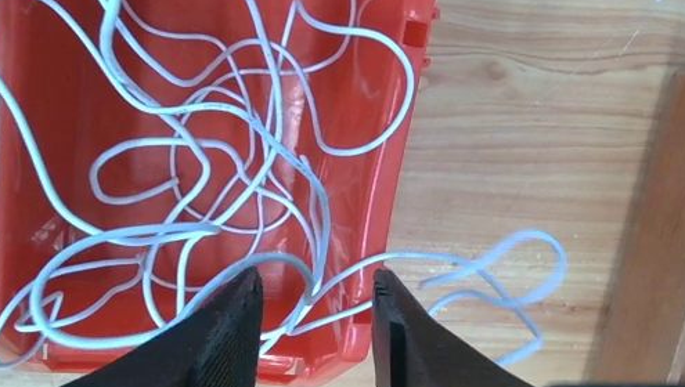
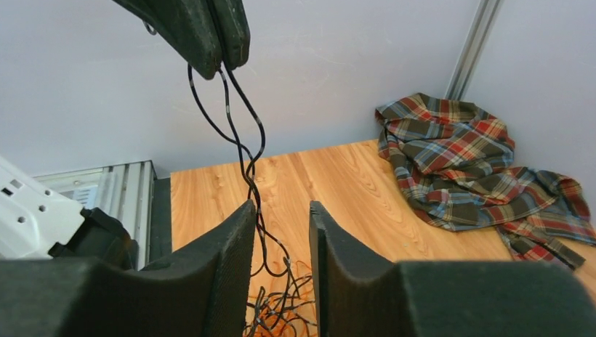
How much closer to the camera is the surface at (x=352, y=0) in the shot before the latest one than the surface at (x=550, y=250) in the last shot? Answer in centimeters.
26.7 centimetres

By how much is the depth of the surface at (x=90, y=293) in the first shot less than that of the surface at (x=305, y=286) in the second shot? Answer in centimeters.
22.1 centimetres

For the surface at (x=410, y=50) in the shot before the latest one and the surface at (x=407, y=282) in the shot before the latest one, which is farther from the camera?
The surface at (x=407, y=282) in the shot before the latest one

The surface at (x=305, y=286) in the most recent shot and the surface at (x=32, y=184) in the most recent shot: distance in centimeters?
Approximately 34.0 centimetres

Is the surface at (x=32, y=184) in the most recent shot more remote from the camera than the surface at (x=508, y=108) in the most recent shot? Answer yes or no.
No

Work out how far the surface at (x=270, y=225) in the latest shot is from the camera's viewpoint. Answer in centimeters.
Approximately 52.7 centimetres

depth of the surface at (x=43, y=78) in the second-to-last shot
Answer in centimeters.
Approximately 17.8 centimetres

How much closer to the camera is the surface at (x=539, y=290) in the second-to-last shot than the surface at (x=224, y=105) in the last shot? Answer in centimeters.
32.7 centimetres

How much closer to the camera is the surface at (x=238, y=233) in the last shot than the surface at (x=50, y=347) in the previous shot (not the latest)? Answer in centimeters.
10.2 centimetres

